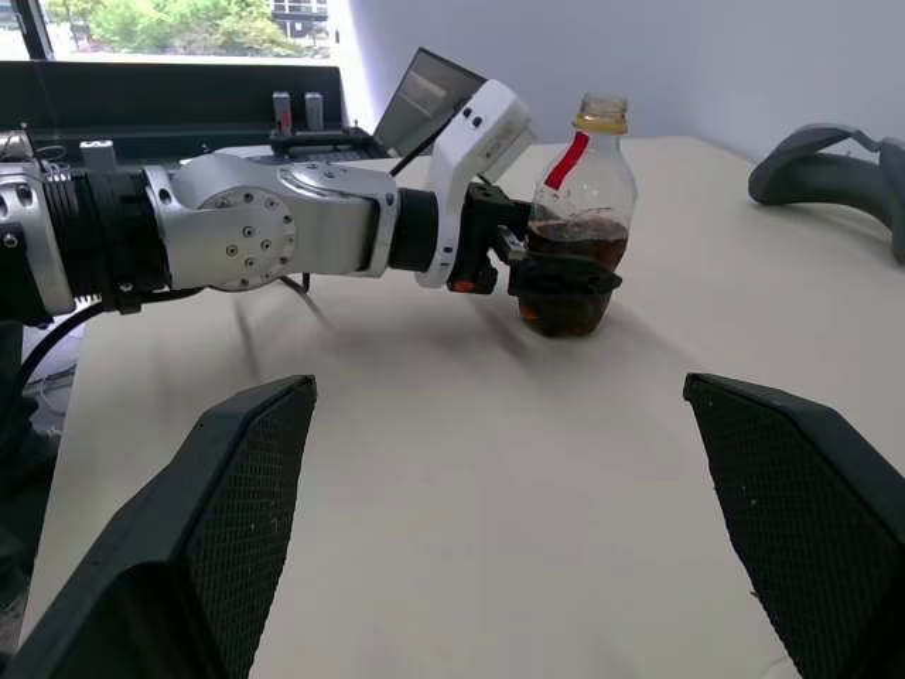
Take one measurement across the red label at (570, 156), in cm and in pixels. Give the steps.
Physical span ≈ 3.5 cm
Edge pixels: (551, 186), (585, 134)
Span in the image = √((585 - 551)² + (186 - 134)²) = 62 px
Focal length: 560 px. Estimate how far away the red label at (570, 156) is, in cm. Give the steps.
Depth = focal length × physical span / span in the image = 560 × 3.5 / 62 = 31.6 cm
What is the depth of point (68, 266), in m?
0.254
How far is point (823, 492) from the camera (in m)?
0.068
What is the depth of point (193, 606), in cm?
5.8
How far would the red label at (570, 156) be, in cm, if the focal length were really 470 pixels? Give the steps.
Depth = focal length × physical span / span in the image = 470 × 3.5 / 62 = 26.5 cm
